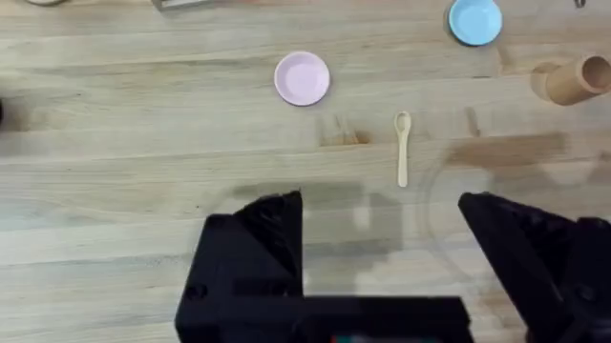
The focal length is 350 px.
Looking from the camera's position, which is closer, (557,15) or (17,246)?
(17,246)

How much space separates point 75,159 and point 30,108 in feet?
0.324

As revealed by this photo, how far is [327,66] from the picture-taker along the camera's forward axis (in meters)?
0.511

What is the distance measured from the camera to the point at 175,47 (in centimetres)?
50.5

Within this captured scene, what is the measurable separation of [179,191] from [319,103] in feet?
0.773

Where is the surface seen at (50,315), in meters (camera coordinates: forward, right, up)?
(0.465, -0.338, -0.189)

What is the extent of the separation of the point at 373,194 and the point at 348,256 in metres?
0.095

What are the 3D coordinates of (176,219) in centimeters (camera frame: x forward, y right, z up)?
(48.3, -17.6, -6.2)

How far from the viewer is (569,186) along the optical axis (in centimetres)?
50.9

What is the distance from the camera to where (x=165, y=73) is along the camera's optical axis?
0.501 meters

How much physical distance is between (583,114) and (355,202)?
0.368 meters

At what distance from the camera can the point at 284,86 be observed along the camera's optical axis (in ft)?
1.634

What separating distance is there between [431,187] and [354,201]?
0.113 meters

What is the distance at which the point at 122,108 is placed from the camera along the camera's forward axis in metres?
0.494

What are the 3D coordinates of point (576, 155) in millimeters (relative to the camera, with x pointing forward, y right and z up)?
(513, 404, 28)

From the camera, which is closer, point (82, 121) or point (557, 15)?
point (82, 121)

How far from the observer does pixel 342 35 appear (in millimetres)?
516

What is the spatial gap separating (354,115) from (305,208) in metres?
0.153

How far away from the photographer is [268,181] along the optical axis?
49.3cm

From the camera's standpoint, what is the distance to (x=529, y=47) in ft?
1.722
